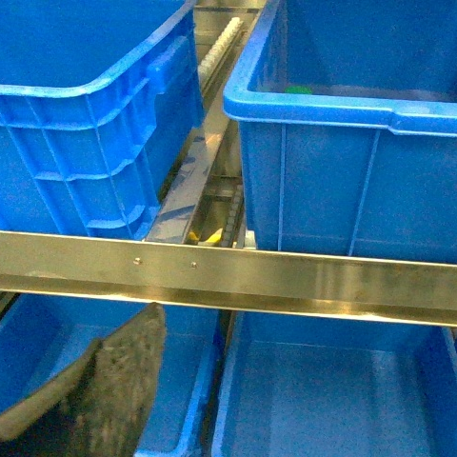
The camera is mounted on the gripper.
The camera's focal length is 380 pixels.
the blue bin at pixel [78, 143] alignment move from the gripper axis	left 6.8 inches / down 0.8 inches
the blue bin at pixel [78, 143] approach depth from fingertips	9.0 inches
